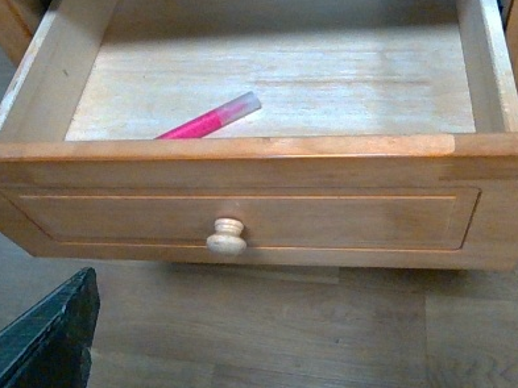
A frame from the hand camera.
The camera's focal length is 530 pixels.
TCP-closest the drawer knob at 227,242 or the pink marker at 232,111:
the drawer knob
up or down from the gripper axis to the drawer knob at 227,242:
down
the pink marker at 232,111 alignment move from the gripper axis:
left by 32 mm, down by 102 mm
